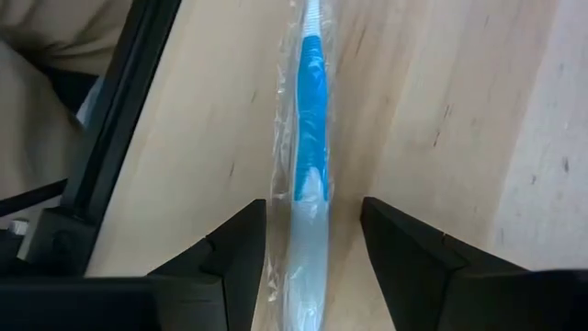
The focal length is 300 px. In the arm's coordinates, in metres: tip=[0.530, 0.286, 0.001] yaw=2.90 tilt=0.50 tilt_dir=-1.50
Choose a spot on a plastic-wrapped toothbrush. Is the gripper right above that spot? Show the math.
Plastic-wrapped toothbrush: pixel (309, 230)
Where the gripper would land: (321, 214)
Error right in the picture ≈ -0.003 m
Error up in the picture ≈ -0.005 m
Picture right, in the arm's axes = (cos(yaw), sin(yaw)) = (cos(2.90), sin(2.90)) = (-0.971, 0.239)
Picture up, in the arm's axes = (-sin(yaw), cos(yaw)) = (-0.239, -0.971)
Move = error right × picture right + error up × picture up = -0.003 × (-0.971, 0.239) + (-0.005) × (-0.239, -0.971) = (0.004, 0.004) m
Target = tip + move = (0.530, 0.286) + (0.004, 0.004) = (0.534, 0.290) m
Distance to move = √(0.004² + 0.004²) = 0.006 m
Lined up (within 0.02 m)? 0.006 < 0.02, so yes
